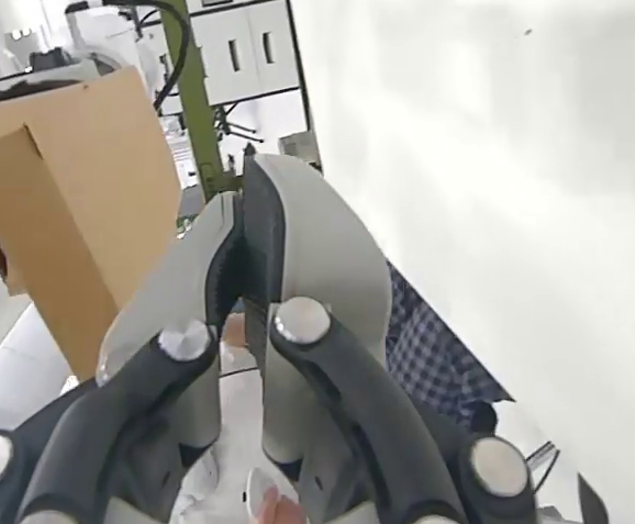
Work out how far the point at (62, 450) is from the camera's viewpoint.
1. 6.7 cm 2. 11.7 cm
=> 1.
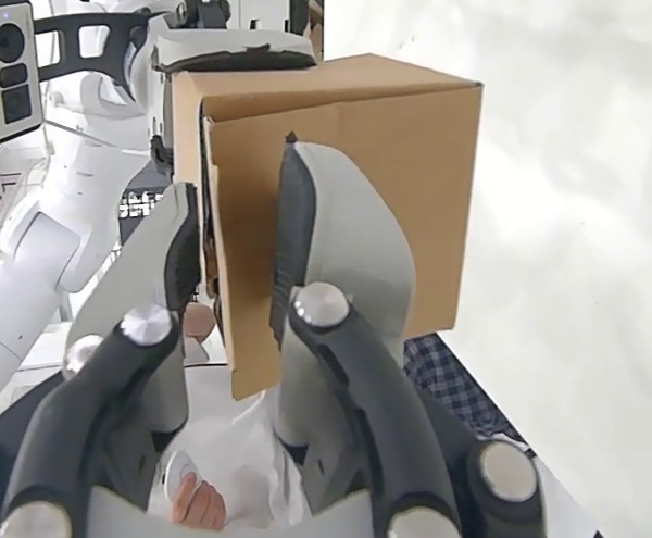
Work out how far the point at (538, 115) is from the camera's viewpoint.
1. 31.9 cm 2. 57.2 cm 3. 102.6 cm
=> 1.
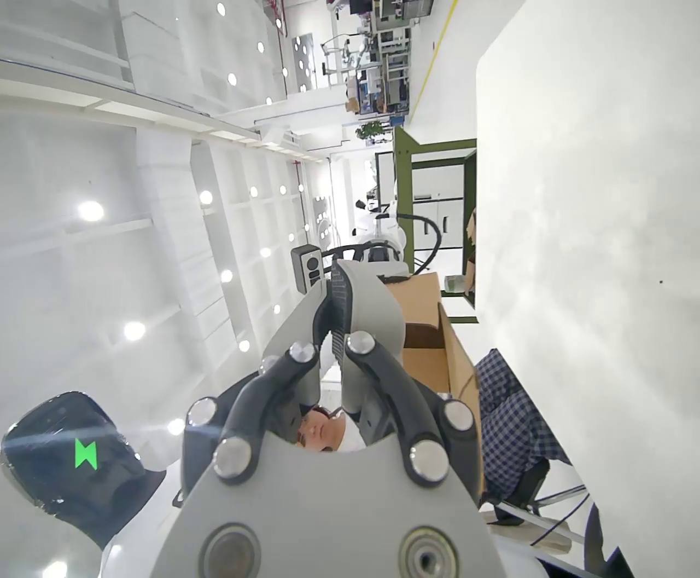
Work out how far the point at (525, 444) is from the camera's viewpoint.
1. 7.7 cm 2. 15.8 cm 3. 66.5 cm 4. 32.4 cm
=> 3.
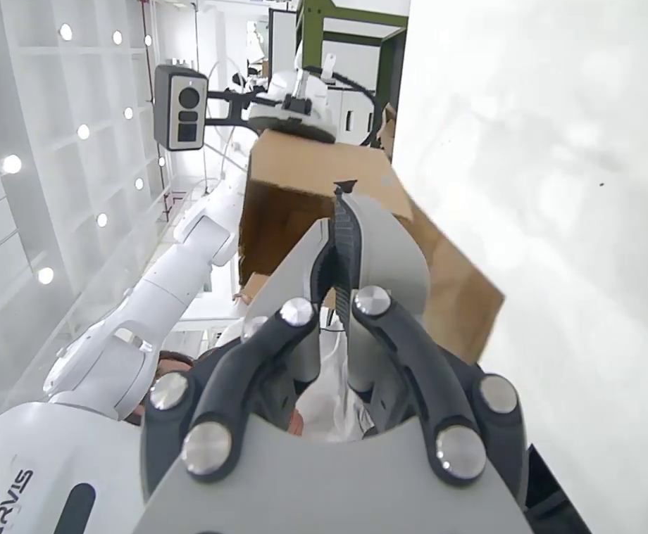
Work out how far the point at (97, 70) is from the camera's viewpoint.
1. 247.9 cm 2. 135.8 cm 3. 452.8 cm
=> 3.
